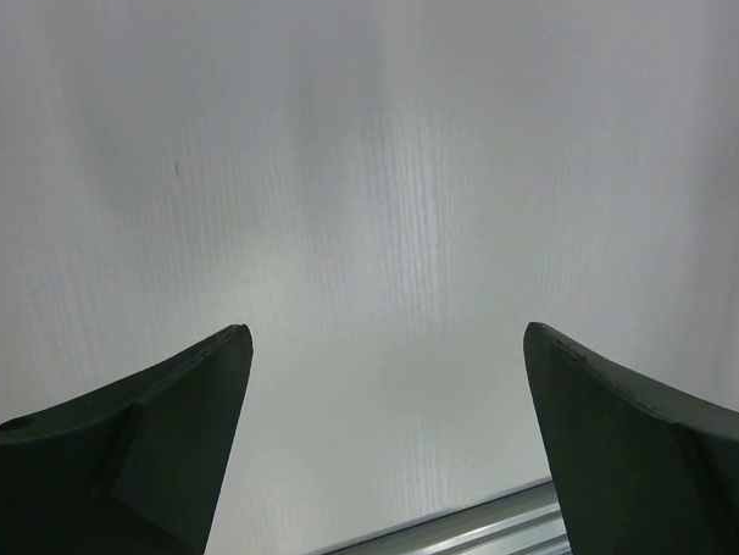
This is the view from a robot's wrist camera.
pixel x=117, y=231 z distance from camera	24.2 centimeters
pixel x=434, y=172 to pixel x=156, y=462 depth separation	19.0 centimeters
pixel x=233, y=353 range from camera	13.5 centimeters
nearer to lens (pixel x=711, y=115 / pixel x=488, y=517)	pixel x=711, y=115
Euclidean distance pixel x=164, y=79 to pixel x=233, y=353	16.1 centimeters
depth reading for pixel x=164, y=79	22.9 centimeters
